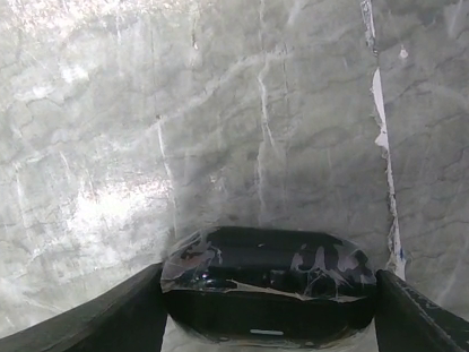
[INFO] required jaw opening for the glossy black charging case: 3.4cm
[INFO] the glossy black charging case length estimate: 6.3cm
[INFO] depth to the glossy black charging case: 12.4cm
